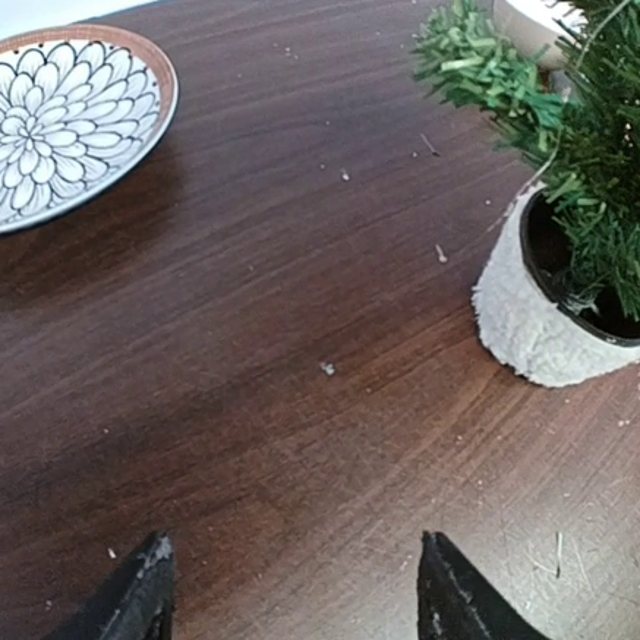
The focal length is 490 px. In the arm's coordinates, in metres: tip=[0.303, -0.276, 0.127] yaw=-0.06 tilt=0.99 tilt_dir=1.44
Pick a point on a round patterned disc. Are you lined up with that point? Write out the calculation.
Round patterned disc: pixel (31, 126)
Spot straight below the gripper: (268, 569)
Gap right in the picture ≈ -0.174 m
Gap up in the picture ≈ 0.250 m
Picture right, in the arm's axes = (cos(yaw), sin(yaw)) = (cos(-0.06), sin(-0.06)) = (0.998, -0.060)
Picture up, in the arm's axes = (-sin(yaw), cos(yaw)) = (0.060, 0.998)
Move = gap right · picture right + gap up · picture up = -0.174 · (0.998, -0.060) + 0.250 · (0.060, 0.998) = (-0.159, 0.260) m
Target = tip + move = (0.303, -0.276) + (-0.159, 0.260) = (0.144, -0.016) m
Length of the move = √((-0.159)² + 0.260²) = 0.305 m
Lined up (within 0.02 m)? 0.305 ≥ 0.02, so no
